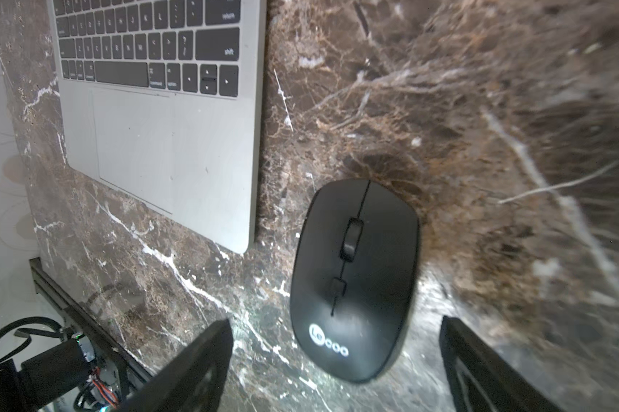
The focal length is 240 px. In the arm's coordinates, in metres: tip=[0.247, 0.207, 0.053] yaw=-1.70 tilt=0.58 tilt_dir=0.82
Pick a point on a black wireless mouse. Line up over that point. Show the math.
Black wireless mouse: at (354, 279)
Going straight down, the gripper lands at: (350, 315)
Gap right in the picture ≈ 0.001 m
Gap up in the picture ≈ 0.015 m
Picture right, in the arm's axes = (cos(yaw), sin(yaw)) = (cos(-1.70), sin(-1.70)) = (-0.129, -0.992)
Picture up, in the arm's axes = (-sin(yaw), cos(yaw)) = (0.992, -0.129)
Move = gap right × picture right + gap up × picture up = 0.001 × (-0.129, -0.992) + 0.015 × (0.992, -0.129) = (0.015, -0.003) m
Goal = tip + move = (0.247, 0.207) + (0.015, -0.003) = (0.262, 0.204) m
Distance to move = √(0.015² + (-0.003)²) = 0.015 m
Lined up before the move (within 0.02 m)? 0.015 < 0.02, so yes
